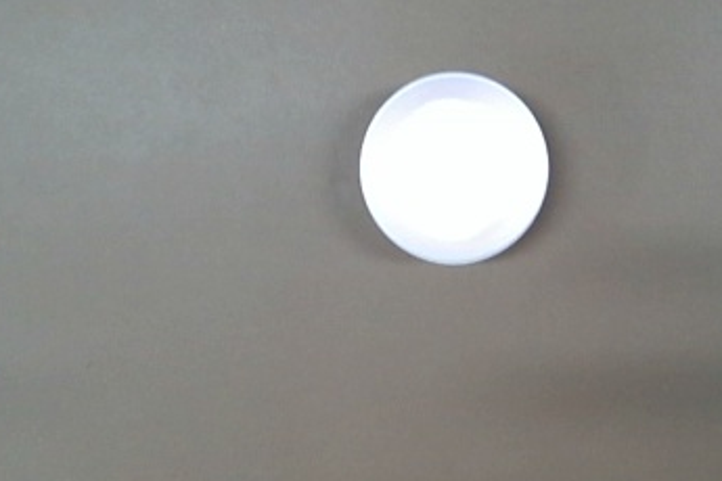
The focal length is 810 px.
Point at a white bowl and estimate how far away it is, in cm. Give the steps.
Pixel: (453, 168)
Edges: (454, 72), (454, 264)
Apparent size = 264 - 72 = 192 px
Physical size ≈ 12.3 cm
Depth = focal length × physical size / apparent size = 810 × 12.3 / 192 = 51.9 cm
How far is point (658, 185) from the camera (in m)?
0.554
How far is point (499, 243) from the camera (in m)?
0.534
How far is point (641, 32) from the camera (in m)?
0.539
